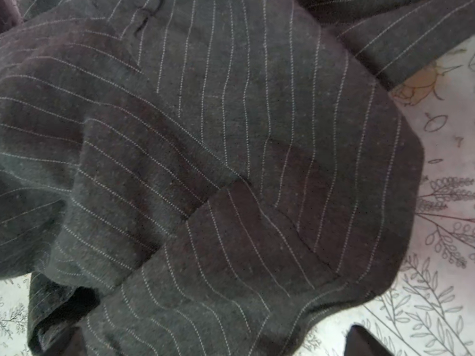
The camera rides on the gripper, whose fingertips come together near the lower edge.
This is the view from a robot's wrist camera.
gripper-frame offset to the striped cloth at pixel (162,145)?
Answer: Move 2.5 cm to the left, 2.2 cm up and 8.9 cm forward.
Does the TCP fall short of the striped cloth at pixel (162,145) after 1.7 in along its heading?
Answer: yep
